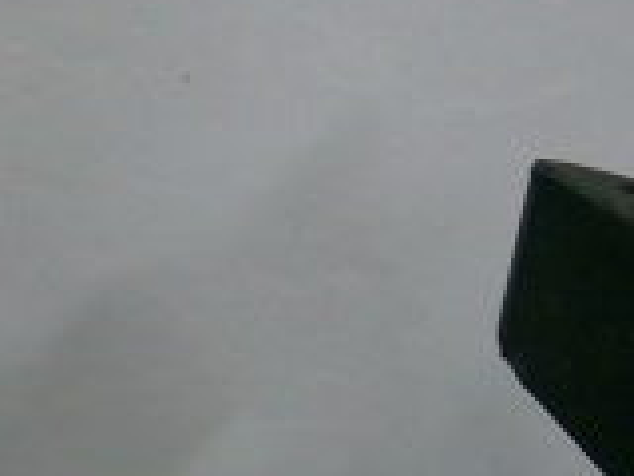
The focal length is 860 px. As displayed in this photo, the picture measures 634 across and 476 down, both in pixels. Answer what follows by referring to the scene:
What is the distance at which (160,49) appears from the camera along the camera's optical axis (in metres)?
0.155

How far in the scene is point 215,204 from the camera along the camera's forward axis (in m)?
0.147

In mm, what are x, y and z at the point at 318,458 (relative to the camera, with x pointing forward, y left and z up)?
(136, 0, -35)

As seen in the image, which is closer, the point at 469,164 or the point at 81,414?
the point at 81,414

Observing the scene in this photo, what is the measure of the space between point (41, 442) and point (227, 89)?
0.070 metres

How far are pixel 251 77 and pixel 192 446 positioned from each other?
66 millimetres

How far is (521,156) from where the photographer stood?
16.3 centimetres

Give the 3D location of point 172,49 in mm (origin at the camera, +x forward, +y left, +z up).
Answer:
(155, 27, 34)

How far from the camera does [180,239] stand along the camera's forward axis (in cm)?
14.4

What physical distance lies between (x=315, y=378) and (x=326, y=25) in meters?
0.066

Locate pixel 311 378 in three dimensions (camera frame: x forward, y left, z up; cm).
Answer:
(14.0, 0.2, -2.3)

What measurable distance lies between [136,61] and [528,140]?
0.071 meters

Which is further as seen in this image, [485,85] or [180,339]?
[485,85]

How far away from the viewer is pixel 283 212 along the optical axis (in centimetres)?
14.9

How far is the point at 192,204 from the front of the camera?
0.480 feet

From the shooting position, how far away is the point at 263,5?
162mm

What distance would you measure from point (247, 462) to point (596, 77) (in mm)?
96

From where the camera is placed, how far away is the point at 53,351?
133 millimetres

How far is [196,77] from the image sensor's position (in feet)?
0.507
